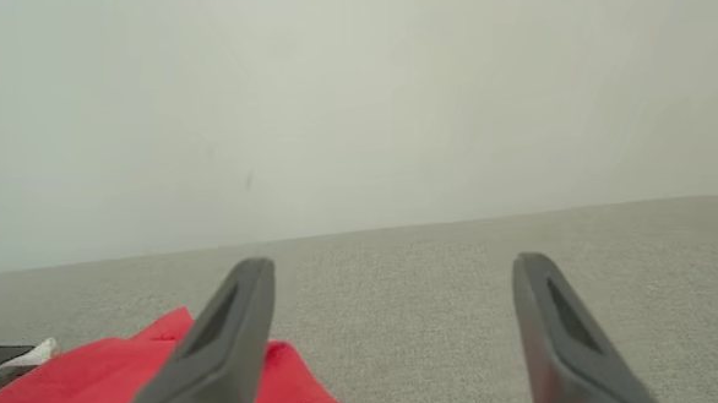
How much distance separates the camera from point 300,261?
1.418 ft

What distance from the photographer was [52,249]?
659 mm

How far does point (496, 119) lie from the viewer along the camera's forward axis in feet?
1.914

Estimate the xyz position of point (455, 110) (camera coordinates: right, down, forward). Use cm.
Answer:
(9.4, -8.7, 58.4)

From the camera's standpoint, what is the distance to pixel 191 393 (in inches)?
3.19

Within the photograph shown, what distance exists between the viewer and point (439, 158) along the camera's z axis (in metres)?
0.600

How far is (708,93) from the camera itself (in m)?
0.559

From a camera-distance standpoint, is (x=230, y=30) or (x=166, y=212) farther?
(x=166, y=212)

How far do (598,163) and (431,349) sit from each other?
365 millimetres

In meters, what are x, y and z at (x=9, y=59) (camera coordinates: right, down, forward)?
(-0.319, -0.129, 0.593)

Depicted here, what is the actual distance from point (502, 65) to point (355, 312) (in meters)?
0.319

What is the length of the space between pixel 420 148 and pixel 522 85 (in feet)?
0.374

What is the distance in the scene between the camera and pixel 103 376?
28.6cm

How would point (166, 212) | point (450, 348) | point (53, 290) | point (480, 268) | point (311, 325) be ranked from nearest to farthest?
point (450, 348) → point (311, 325) → point (480, 268) → point (53, 290) → point (166, 212)

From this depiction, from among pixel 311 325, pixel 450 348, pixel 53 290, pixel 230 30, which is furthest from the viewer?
pixel 230 30

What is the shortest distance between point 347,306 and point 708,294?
21.3cm

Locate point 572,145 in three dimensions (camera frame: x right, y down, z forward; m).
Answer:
(0.212, -0.056, 0.586)

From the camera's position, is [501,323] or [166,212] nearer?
[501,323]

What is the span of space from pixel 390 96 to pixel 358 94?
3.0 cm

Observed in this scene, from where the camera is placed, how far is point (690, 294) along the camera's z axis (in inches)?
13.01

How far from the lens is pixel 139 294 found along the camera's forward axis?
41.2cm

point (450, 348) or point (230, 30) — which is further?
point (230, 30)

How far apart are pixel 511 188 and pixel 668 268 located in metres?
0.254
